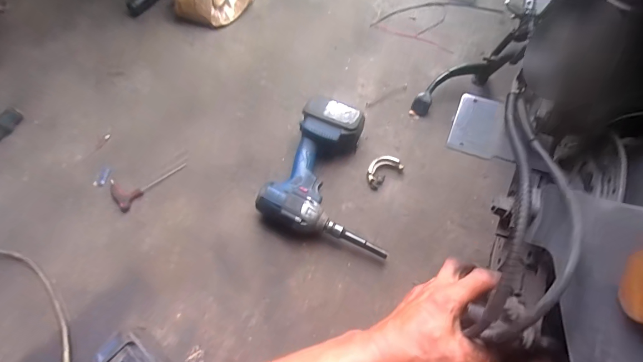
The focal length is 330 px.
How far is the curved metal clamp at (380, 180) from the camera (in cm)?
62.2
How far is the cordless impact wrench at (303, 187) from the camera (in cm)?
58.8
